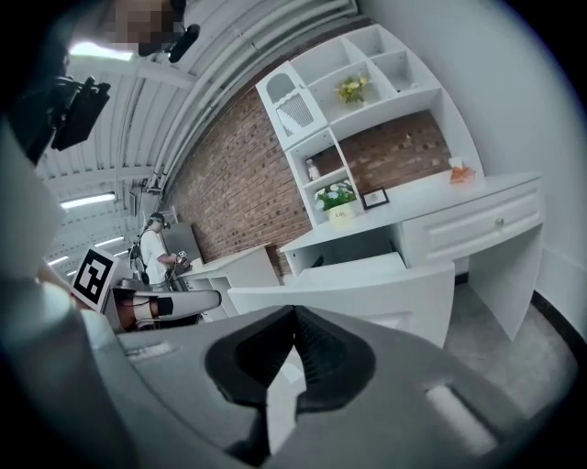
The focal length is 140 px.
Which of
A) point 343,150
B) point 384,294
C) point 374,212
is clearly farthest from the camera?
point 343,150

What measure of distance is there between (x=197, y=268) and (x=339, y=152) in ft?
5.337

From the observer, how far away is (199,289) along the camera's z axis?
4.345ft

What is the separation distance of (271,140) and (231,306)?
5.076ft

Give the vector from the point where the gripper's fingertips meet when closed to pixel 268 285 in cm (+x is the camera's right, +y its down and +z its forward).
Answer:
(-22.4, 39.0, 106.6)

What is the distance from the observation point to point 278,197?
121.4cm

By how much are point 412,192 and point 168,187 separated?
3.903 meters

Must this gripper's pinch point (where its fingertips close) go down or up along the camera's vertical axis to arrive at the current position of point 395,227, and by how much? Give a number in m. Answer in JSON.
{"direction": "up", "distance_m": 0.076}

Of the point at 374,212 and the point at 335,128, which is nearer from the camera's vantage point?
the point at 374,212

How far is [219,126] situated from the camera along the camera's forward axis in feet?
4.372

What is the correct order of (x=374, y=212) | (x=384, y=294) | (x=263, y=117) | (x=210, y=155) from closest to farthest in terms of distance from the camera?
(x=384, y=294) → (x=374, y=212) → (x=263, y=117) → (x=210, y=155)

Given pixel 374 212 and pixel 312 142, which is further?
pixel 312 142

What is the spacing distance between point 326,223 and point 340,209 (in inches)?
9.48

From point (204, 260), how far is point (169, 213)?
1259mm

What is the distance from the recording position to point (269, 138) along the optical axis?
1108 millimetres

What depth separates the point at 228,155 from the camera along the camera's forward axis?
1.358 metres

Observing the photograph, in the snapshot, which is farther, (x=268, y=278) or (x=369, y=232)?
(x=268, y=278)

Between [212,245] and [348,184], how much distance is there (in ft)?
6.558

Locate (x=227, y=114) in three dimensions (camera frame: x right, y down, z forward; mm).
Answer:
(-790, -1443, 1240)

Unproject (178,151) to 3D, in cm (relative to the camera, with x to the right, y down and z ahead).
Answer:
(-176.3, -127.4, 154.8)

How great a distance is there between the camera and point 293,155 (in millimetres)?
800

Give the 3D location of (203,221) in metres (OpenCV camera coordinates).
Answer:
(-1.376, -0.212, 1.867)

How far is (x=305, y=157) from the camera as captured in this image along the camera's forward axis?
891 millimetres

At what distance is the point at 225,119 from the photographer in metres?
1.275

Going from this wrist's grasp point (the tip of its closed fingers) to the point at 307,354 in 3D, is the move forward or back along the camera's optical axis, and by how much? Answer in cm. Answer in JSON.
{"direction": "back", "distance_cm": 2.6}

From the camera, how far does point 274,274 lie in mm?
1278

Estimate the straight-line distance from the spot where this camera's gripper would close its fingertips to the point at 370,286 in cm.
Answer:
10.5
